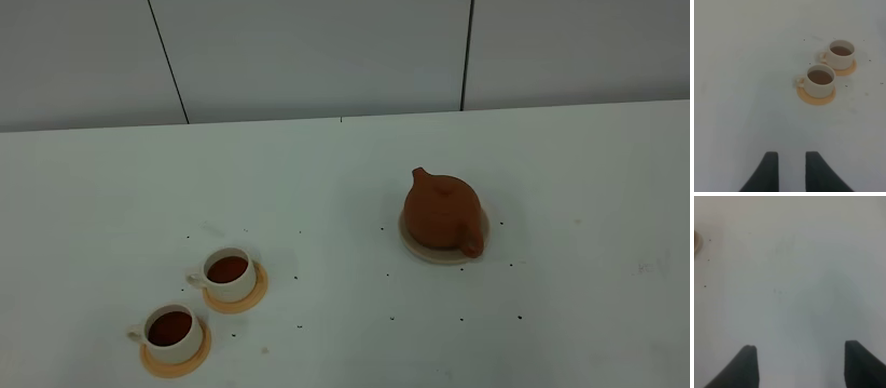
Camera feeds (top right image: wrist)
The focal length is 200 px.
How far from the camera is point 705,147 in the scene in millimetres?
297

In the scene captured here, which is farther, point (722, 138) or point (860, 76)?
point (860, 76)

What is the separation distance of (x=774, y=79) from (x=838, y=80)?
116 millimetres

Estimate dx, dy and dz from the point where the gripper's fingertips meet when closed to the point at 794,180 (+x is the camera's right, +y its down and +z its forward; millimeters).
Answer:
(4, 79, 155)

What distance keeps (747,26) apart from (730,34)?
43 mm

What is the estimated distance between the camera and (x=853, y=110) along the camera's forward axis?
0.33 m

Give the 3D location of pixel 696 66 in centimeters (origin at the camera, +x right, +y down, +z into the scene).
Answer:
(-18.2, -5.7, 38.1)

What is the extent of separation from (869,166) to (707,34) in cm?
40.3

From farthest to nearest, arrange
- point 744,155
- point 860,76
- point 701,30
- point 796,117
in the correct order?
point 701,30 → point 860,76 → point 796,117 → point 744,155

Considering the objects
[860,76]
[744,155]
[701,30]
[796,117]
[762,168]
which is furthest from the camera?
[701,30]

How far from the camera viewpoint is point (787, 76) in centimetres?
36.7

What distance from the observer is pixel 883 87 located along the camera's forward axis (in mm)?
355

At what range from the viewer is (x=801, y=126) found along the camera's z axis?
12.40 inches

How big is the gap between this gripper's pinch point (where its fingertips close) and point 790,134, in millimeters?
191

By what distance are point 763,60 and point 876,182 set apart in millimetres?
275

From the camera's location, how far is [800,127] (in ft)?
1.03

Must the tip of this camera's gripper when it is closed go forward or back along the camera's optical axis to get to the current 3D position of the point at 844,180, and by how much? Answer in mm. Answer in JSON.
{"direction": "back", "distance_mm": 35}

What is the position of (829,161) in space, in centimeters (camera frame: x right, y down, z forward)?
(1.9, 3.2, 10.1)

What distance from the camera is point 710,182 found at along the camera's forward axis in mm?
272

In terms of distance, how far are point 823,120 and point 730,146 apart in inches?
5.83

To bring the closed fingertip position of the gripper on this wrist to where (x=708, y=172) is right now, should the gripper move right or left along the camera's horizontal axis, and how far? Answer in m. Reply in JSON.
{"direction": "left", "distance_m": 0.115}

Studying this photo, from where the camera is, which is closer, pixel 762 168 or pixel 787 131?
pixel 762 168

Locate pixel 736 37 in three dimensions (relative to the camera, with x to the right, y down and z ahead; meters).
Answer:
(-0.118, -0.128, 0.426)

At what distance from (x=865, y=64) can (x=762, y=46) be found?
0.21m

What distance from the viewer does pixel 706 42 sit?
0.42 metres

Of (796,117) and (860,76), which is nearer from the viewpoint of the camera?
(796,117)

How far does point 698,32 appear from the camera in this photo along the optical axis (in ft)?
1.42
